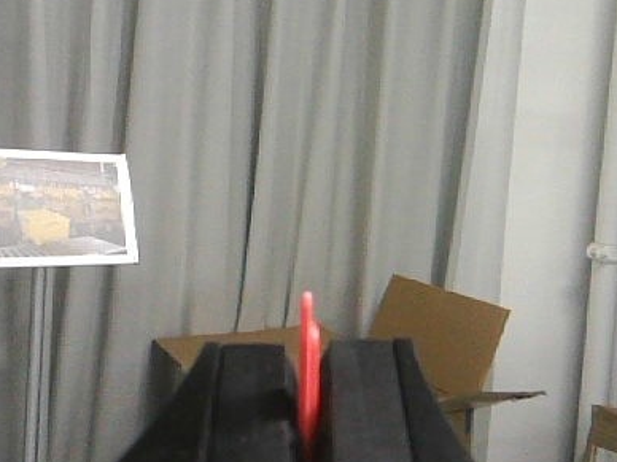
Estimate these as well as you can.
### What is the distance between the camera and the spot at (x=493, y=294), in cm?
The camera is 221 centimeters from the spot at (x=493, y=294).

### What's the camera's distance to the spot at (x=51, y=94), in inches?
Estimated at 67 inches.

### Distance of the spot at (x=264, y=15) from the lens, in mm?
Maybe 1956 millimeters.

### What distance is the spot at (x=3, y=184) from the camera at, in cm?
Somewhere near 127 centimeters.

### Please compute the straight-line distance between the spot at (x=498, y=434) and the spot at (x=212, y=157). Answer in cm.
About 114 centimeters, straight-line.

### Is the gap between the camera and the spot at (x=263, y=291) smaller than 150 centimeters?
No.

